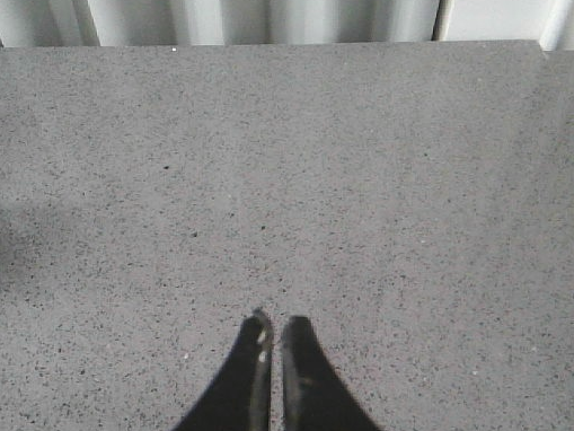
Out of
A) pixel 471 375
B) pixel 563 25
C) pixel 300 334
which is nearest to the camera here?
pixel 300 334

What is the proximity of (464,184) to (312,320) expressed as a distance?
0.656ft

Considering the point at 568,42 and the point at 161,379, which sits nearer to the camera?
the point at 161,379

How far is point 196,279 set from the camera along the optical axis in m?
0.448

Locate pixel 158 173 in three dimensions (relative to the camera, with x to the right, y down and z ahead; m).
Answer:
(-0.124, -0.041, 0.529)

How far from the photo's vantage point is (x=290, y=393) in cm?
8.5

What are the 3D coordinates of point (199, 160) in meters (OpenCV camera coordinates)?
(-0.086, -0.054, 0.538)

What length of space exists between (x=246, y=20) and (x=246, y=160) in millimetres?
230

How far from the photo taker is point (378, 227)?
48.1 cm

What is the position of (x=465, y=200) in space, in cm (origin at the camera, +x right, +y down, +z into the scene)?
(15.9, -1.4, 49.9)

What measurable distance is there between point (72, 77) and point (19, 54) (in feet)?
0.293

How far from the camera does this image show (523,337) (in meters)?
0.412

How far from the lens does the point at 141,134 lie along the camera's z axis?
1.852ft

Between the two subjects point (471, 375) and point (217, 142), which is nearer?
point (471, 375)

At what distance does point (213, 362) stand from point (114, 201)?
19.1 centimetres

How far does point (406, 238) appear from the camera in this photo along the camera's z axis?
0.472 metres

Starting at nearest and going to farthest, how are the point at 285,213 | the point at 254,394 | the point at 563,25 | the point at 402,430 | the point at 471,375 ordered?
the point at 254,394 → the point at 402,430 → the point at 471,375 → the point at 285,213 → the point at 563,25

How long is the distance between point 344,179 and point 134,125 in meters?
0.229

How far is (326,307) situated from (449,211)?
148 millimetres

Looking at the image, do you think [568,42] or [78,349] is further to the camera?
[568,42]

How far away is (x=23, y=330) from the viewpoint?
1.377 feet

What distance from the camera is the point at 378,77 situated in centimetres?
62.1

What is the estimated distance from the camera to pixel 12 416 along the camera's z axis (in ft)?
1.235
